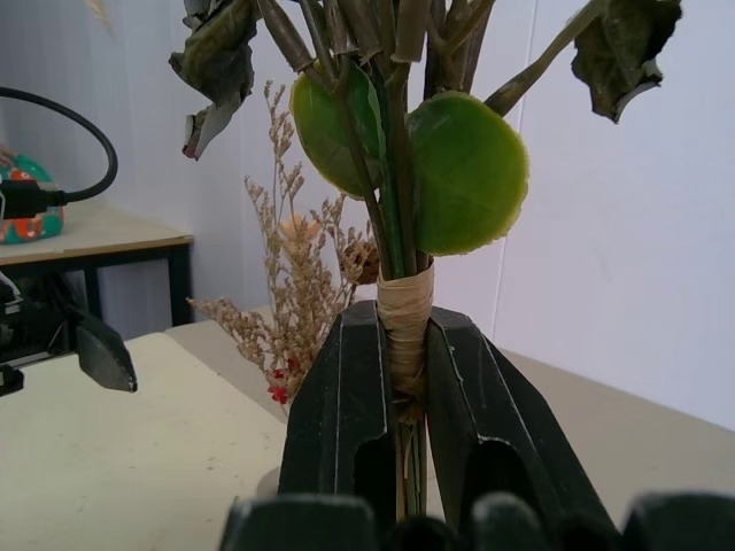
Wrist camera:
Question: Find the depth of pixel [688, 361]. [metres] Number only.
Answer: 0.55

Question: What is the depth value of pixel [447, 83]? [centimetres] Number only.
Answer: 8

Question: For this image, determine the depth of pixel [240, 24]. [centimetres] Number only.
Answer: 9

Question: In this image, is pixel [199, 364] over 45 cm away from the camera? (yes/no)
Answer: Yes.

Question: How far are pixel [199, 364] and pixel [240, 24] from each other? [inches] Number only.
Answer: 26

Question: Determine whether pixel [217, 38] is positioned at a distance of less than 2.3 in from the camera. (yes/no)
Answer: No.

